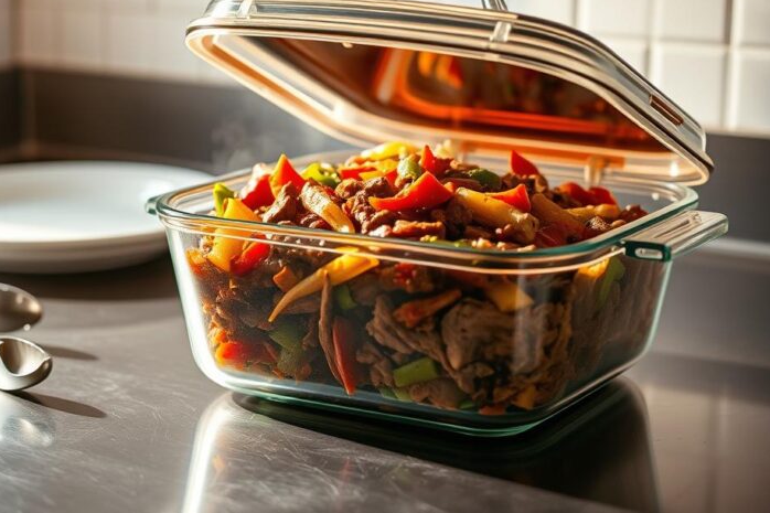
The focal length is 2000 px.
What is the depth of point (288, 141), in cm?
125.3
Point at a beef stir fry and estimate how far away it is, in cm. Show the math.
Location: (410, 298)
Edge pixels: (190, 268), (651, 298)
Apparent size = √((651 - 190)² + (298 - 268)²) = 462 px
Physical size ≈ 18.5 cm
Distance = focal length · physical size / apparent size = 2000 · 18.5 / 462 = 80.1 cm
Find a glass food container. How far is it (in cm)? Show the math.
Location: (464, 295)
Edge pixels: (152, 204), (723, 218)
Apparent size = √((723 - 152)² + (218 - 204)²) = 571 px
Physical size ≈ 23.3 cm
Distance = focal length · physical size / apparent size = 2000 · 23.3 / 571 = 81.6 cm
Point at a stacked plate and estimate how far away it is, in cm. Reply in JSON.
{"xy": [34, 216], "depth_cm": 113.5}
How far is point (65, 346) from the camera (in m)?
0.934
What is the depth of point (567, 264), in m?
0.766
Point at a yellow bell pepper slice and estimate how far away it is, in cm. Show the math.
Location: (332, 274)
Edge pixels: (268, 317), (376, 257)
Apparent size = √((376 - 268)² + (317 - 257)²) = 124 px
Physical size ≈ 4.8 cm
Distance = focal length · physical size / apparent size = 2000 · 4.8 / 124 = 77.4 cm
